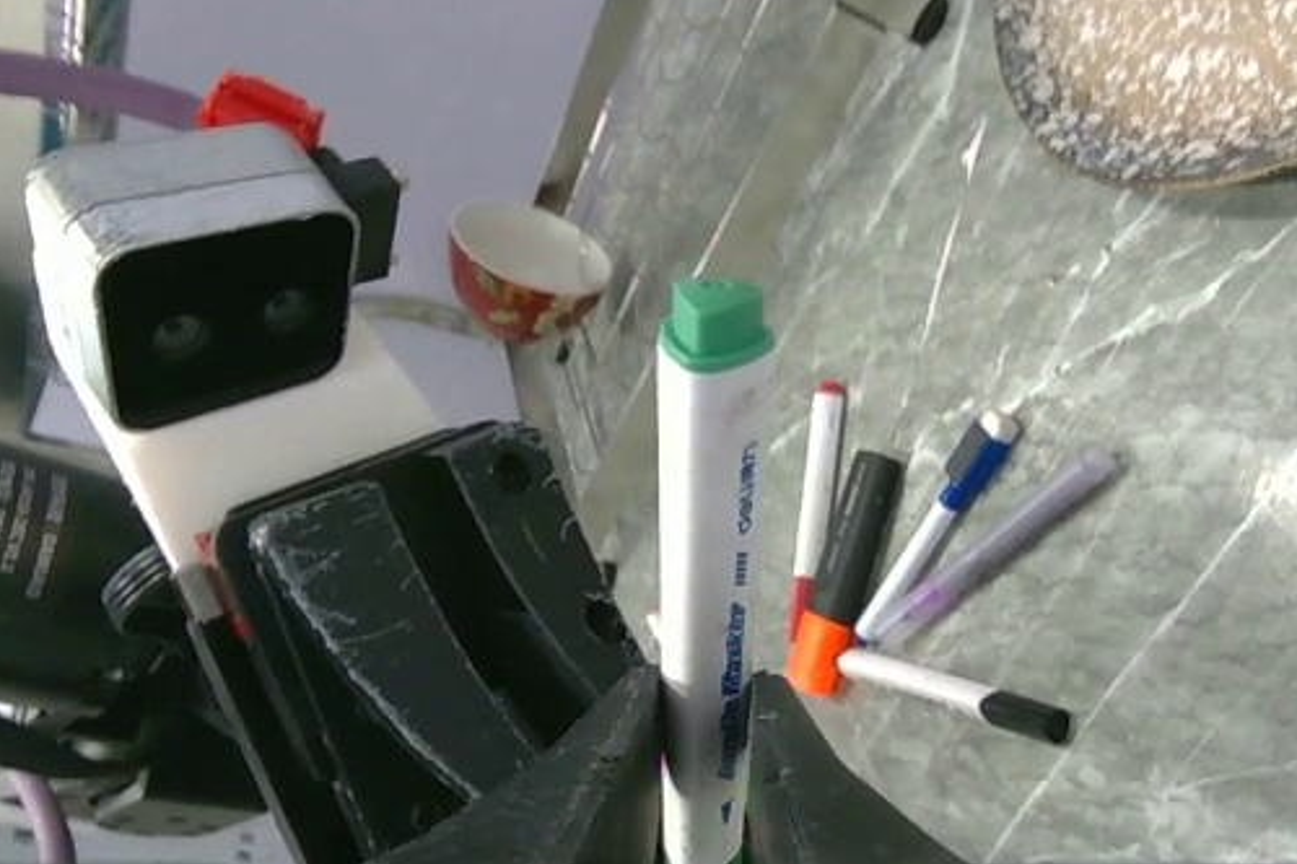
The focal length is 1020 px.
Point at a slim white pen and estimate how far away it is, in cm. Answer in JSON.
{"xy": [976, 457], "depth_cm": 37.2}
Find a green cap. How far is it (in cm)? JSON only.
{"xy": [717, 315], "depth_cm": 9.2}
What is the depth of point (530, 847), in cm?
8.4
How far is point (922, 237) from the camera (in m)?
0.443
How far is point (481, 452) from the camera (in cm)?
18.8
